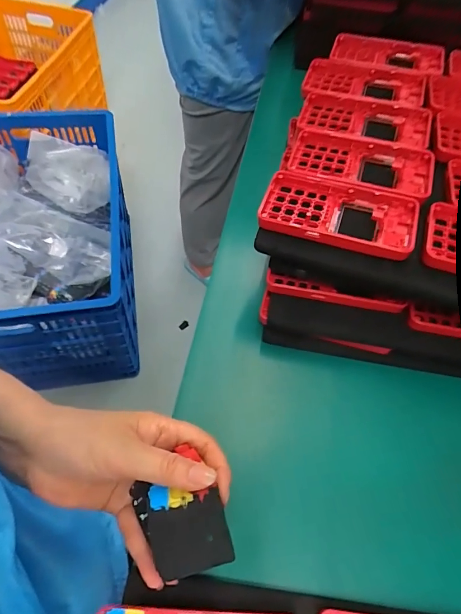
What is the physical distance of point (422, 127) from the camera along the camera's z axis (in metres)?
0.388

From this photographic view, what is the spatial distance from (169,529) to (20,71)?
1728 mm

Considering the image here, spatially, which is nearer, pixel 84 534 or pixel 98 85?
pixel 84 534

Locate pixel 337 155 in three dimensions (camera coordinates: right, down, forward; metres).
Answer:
(0.104, -0.147, 0.372)

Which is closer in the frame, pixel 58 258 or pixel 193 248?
pixel 58 258

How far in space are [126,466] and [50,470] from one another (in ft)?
0.173

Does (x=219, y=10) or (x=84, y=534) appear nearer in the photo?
(x=84, y=534)

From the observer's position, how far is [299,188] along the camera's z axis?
13.58 inches

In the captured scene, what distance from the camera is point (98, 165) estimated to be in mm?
1235

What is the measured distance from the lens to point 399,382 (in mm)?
365

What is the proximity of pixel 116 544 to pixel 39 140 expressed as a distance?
4.068 ft

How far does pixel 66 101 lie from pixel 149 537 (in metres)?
1.767

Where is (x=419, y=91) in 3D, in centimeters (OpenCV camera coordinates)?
(20.7, -23.6, 41.9)

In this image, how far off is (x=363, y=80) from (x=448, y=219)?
0.219m

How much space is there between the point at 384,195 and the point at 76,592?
0.407 meters

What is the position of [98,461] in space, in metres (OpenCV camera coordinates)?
(-0.082, 0.095, 0.237)

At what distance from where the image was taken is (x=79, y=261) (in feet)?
3.103

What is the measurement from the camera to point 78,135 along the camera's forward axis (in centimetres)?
119.8

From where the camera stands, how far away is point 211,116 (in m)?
0.833

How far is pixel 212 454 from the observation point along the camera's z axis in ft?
0.866

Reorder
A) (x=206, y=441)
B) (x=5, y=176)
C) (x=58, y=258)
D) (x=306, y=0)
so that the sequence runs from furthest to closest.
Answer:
1. (x=5, y=176)
2. (x=58, y=258)
3. (x=306, y=0)
4. (x=206, y=441)

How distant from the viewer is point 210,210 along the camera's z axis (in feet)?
3.586

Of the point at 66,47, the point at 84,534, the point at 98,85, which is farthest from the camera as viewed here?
the point at 98,85
